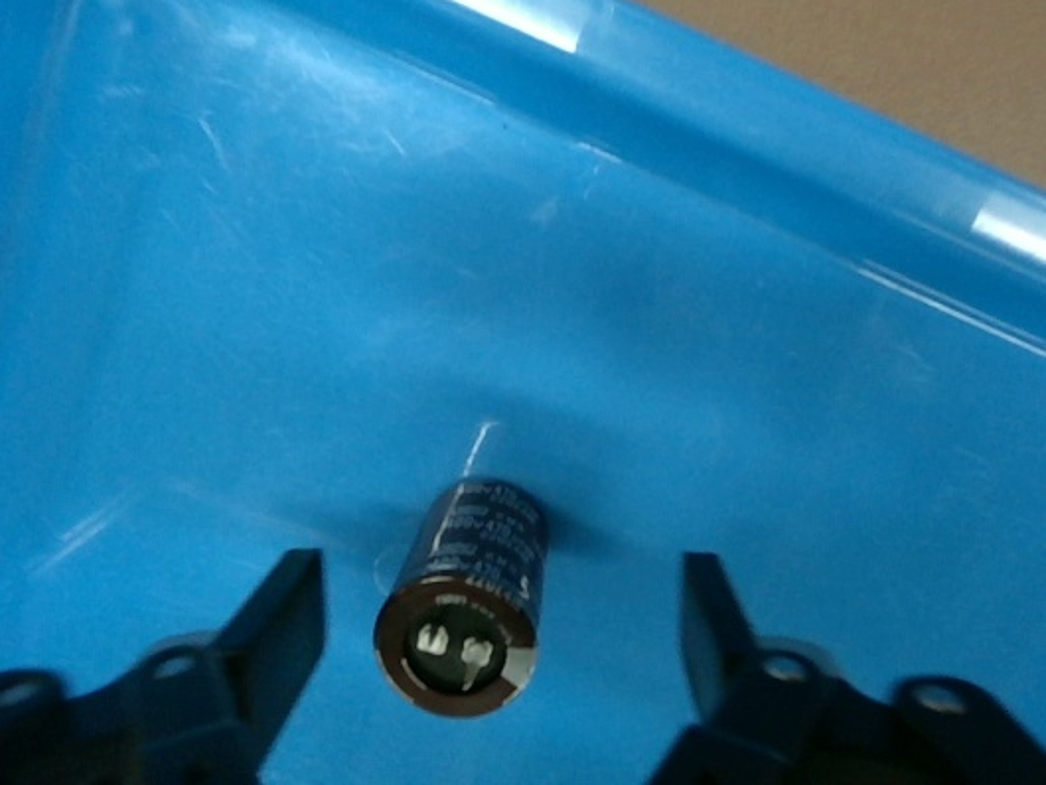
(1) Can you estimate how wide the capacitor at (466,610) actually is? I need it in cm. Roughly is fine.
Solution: I'd estimate 3 cm.
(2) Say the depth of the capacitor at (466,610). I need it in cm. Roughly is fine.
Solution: Its depth is about 14 cm.
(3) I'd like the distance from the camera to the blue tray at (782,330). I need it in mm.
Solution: Somewhere near 166 mm.
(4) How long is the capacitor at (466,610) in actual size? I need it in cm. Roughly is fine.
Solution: Estimated 5 cm.
